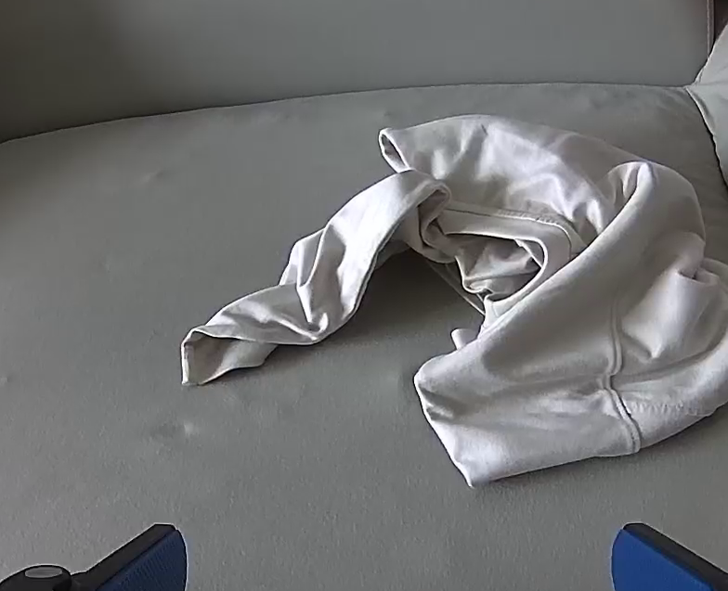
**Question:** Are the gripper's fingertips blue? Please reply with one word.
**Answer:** Yes

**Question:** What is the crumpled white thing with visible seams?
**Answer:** A piece of clothing

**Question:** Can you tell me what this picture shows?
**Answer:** A crumpled white garment lies on a grey padded surface, with two blue-tipped gripper fingers at the bottom edge.

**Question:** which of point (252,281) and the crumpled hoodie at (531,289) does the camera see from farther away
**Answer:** point (252,281)

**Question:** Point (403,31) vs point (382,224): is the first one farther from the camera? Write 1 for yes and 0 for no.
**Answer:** 1

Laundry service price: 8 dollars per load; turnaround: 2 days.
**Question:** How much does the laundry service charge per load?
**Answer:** 8 dollars

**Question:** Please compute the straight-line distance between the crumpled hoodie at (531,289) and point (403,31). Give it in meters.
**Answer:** 0.368

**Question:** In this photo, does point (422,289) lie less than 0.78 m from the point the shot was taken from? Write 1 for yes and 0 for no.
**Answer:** 1

